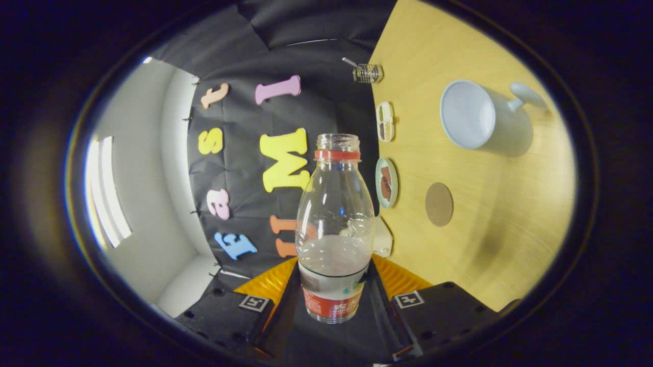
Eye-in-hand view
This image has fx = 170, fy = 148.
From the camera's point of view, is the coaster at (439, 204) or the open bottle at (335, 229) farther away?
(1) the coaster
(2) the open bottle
1
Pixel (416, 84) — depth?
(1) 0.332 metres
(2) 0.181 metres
1
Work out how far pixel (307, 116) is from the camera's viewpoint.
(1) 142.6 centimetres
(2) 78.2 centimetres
2
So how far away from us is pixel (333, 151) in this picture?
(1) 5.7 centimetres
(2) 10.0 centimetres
2
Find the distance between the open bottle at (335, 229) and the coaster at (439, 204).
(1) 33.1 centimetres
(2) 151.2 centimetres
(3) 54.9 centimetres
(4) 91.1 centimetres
1
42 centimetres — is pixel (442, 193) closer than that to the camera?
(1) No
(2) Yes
2
